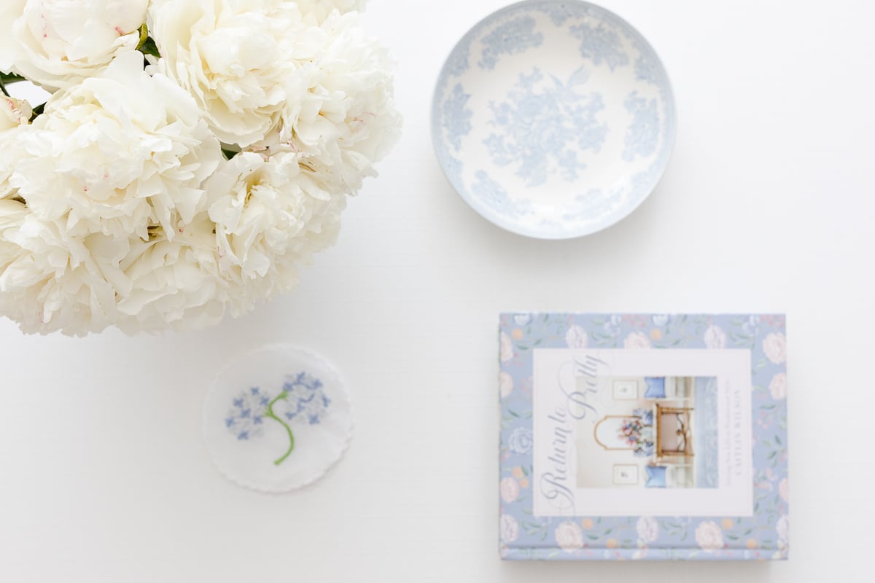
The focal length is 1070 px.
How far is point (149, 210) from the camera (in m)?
0.717
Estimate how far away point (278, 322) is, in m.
0.989
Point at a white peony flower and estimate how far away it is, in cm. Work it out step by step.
Position in the image: (117, 156)
Endpoints: (10, 178), (214, 138)
Size in the image = sqrt((214 - 10)**2 + (178 - 138)**2) = 208 px
Physical size ~ 13.6 cm
Distance from the camera = focal length * physical size / size in the image = 1070 * 13.6 / 208 = 70.0 cm
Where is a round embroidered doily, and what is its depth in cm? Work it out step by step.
Position in the image: (276, 420)
Endpoints: (214, 461), (337, 376)
Size in the image = sqrt((337 - 214)**2 + (461 - 376)**2) = 150 px
Physical size ~ 13.9 cm
Distance from the camera = focal length * physical size / size in the image = 1070 * 13.9 / 150 = 99.2 cm
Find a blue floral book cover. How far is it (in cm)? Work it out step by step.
Position in the image: (643, 436)
Endpoints: (502, 433), (784, 439)
Size in the image = sqrt((784 - 502)**2 + (439 - 433)**2) = 282 px
Physical size ~ 25.6 cm
Distance from the camera = focal length * physical size / size in the image = 1070 * 25.6 / 282 = 97.1 cm
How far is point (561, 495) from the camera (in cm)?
96.2
